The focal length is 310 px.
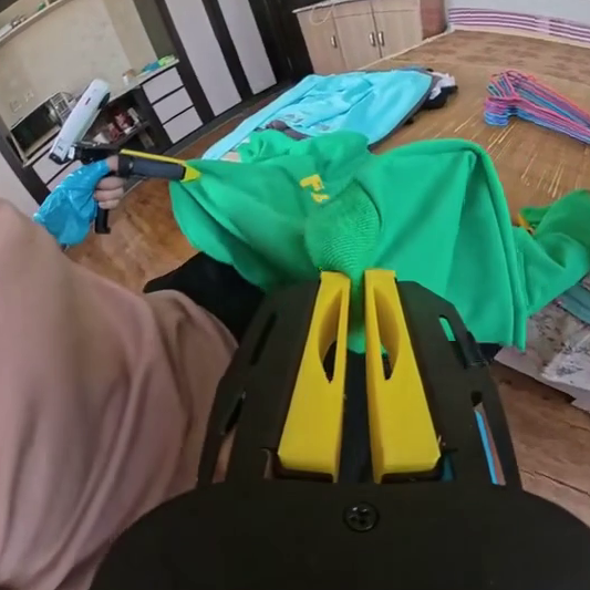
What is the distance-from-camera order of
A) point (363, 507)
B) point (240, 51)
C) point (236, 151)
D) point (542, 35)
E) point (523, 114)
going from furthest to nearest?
point (240, 51) → point (542, 35) → point (236, 151) → point (523, 114) → point (363, 507)

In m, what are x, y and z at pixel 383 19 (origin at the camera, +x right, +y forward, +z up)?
(0.600, 1.838, 2.244)

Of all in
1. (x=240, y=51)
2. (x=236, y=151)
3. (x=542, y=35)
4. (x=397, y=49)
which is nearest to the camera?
(x=236, y=151)

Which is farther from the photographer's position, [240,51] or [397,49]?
[240,51]

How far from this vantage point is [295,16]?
116.33 inches

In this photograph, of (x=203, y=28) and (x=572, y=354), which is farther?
(x=203, y=28)

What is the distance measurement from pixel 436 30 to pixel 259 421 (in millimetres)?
3036

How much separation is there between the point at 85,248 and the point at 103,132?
4.757 feet

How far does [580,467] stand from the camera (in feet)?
2.015

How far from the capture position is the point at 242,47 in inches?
127.99

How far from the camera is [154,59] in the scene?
10.280ft

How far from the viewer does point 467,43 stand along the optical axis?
1457 mm

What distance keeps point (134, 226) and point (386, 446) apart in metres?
3.106

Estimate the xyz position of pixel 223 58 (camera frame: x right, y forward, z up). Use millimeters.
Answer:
(-1053, 3211, 2905)

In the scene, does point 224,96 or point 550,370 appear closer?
point 550,370

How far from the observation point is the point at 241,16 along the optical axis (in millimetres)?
2987

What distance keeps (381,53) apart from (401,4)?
507 mm

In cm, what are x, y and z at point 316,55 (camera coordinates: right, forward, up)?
(10.3, 264.0, 245.6)

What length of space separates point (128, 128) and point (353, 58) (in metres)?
2.757

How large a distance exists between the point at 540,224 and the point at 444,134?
49.9 cm

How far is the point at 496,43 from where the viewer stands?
135.9 cm

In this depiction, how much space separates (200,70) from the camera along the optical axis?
10.344 ft

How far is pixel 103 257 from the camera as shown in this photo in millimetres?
2577
